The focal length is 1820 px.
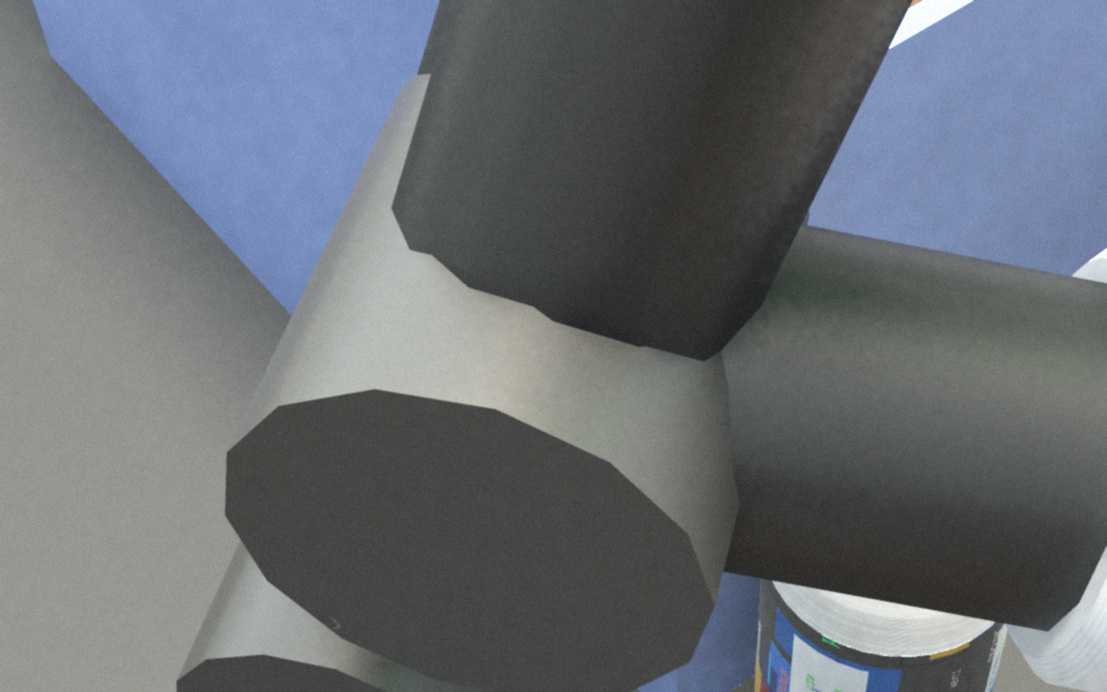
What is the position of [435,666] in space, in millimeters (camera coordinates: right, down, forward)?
(-15, 41, 233)

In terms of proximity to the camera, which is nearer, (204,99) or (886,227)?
(886,227)

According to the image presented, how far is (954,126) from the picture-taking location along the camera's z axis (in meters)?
0.419

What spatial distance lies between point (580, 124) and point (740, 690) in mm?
375

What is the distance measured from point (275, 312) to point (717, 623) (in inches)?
8.73

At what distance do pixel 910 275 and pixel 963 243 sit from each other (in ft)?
0.799

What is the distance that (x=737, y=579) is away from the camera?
49.1cm

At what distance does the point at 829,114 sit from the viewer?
18.7 cm

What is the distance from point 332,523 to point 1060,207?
0.314 metres

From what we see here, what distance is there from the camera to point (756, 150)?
185 mm

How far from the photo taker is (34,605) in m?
0.566

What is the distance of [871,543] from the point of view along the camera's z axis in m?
0.218

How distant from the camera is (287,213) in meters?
0.587

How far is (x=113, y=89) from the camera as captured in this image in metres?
0.690

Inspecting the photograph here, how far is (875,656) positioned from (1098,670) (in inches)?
8.15

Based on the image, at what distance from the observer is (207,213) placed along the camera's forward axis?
2.191 ft

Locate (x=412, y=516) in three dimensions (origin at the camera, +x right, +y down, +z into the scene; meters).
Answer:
(-0.016, 0.020, 0.209)

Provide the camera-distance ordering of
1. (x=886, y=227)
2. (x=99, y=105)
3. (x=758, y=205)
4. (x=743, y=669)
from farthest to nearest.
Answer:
(x=99, y=105), (x=743, y=669), (x=886, y=227), (x=758, y=205)

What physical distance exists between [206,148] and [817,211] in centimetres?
28.8

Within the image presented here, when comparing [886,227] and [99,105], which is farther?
[99,105]

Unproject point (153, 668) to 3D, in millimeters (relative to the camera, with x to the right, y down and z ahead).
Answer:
(-121, 97, 549)

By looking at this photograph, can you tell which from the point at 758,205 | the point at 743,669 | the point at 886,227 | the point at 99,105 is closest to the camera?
the point at 758,205

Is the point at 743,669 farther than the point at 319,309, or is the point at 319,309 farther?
the point at 743,669
